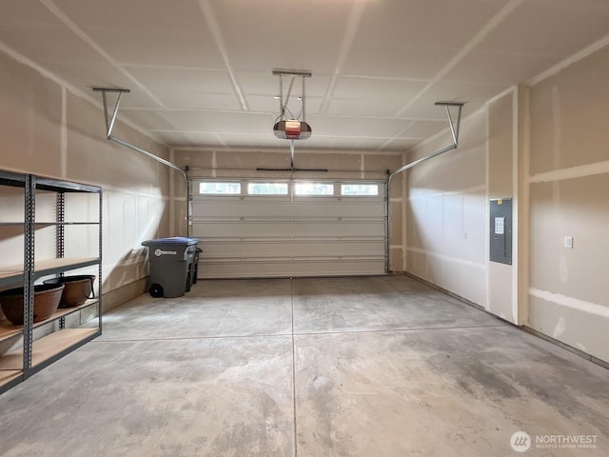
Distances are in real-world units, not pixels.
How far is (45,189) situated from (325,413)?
11.2 feet

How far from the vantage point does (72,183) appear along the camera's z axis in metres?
2.61

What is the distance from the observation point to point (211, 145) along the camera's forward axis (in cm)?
570

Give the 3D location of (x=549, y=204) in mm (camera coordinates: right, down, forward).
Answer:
(2463, -244, 2795)

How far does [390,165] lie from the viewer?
20.8 ft

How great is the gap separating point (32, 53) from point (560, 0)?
13.8 feet

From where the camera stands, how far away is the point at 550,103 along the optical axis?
2.77 m

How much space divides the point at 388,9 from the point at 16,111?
329 cm

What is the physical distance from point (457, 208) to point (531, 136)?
155 centimetres

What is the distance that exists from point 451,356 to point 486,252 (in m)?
1.76

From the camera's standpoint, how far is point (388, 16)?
6.63ft

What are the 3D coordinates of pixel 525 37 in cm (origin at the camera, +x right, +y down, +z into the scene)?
(178, -154, 224)

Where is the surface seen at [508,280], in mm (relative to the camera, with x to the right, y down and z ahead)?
(2397, 609, 3266)

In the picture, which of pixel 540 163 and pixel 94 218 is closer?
pixel 540 163

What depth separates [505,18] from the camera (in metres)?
2.03

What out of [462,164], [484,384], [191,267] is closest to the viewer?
[484,384]

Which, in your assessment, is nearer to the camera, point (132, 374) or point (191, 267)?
point (132, 374)

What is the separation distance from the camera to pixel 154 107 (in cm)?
372

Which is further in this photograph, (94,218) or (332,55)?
(94,218)

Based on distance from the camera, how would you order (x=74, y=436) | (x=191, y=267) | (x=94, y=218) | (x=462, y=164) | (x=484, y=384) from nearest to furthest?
(x=74, y=436)
(x=484, y=384)
(x=94, y=218)
(x=462, y=164)
(x=191, y=267)

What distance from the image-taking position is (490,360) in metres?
2.46

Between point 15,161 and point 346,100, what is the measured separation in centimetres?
346

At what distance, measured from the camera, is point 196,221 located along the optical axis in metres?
5.96
